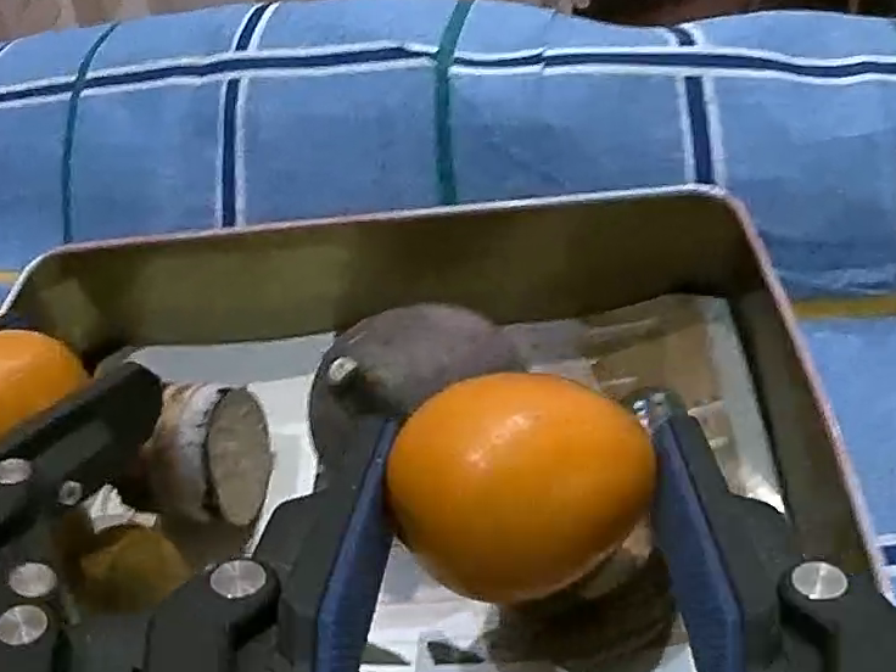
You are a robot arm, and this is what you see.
The width across the orange at (515,479) works out to 1.4 inches.
Along the camera's viewing axis, the orange at (515,479) is 3.8 inches out.
